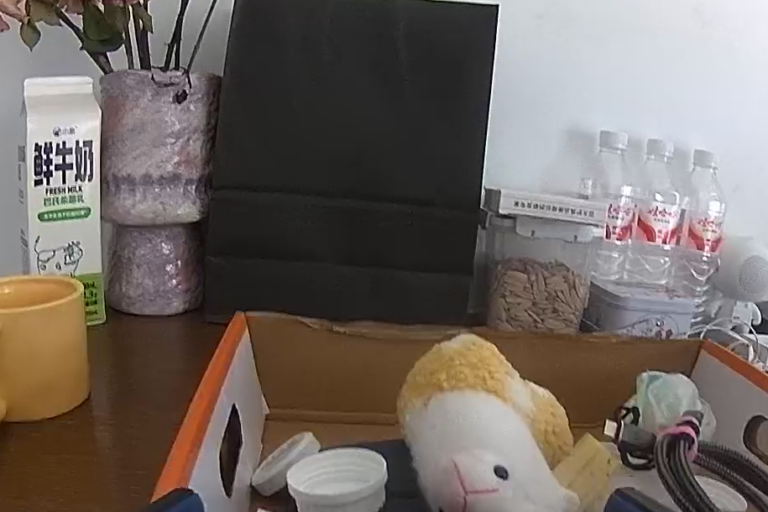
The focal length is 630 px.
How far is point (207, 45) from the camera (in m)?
0.598
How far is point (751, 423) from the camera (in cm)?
35.8
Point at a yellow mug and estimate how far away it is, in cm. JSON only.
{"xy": [19, 350], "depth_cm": 33.5}
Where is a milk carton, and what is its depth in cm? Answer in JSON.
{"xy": [63, 190], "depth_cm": 49.2}
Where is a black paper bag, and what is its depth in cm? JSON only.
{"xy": [351, 157], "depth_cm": 56.3}
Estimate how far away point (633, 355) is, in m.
0.418
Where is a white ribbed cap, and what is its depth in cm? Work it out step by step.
Pixel: (336, 488)
Edge pixels: (289, 492), (386, 483)
Size in the image = sqrt((386 - 289)^2 + (492 - 483)^2) = 97 px
True size ≈ 3.9 cm
Depth = focal length * true size / size in the image = 630 * 3.9 / 97 = 25.3 cm
